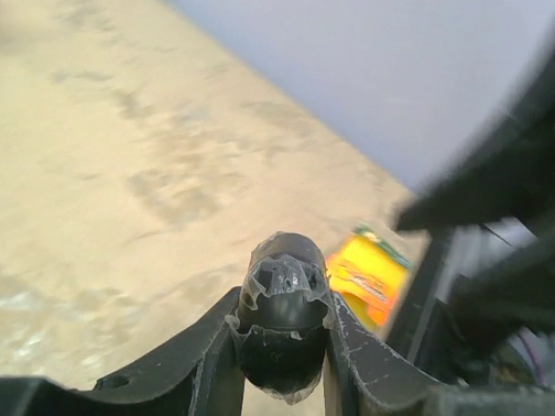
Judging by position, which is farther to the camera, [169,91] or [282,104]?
[282,104]

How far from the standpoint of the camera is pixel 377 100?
706 millimetres

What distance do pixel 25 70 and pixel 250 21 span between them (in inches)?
15.91

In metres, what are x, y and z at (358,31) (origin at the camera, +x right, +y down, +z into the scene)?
(0.129, -0.279, 0.681)

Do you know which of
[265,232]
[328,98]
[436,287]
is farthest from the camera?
[328,98]

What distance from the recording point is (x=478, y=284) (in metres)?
0.15

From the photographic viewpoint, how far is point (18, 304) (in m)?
0.30

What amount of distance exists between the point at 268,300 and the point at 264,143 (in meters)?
0.49

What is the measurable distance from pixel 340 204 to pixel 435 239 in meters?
0.17

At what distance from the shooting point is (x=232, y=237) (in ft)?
1.42

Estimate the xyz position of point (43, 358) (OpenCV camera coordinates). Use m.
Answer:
(-0.149, 0.096, 0.278)

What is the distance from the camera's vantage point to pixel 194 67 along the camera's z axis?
0.66 m

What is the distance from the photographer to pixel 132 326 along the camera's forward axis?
0.32m

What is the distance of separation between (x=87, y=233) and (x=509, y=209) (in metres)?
0.31

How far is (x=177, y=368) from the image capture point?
80 millimetres

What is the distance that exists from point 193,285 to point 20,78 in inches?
11.56

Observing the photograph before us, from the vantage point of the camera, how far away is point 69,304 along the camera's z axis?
31.1cm

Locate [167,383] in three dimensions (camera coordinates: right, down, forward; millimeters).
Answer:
(-18, 29, 70)

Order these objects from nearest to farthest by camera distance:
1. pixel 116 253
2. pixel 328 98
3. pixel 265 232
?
pixel 116 253 < pixel 265 232 < pixel 328 98

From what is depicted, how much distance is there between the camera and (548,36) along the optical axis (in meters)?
0.56

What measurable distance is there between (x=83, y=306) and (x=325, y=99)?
1.814 feet

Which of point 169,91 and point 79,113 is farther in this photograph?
point 169,91

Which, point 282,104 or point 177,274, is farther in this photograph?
point 282,104
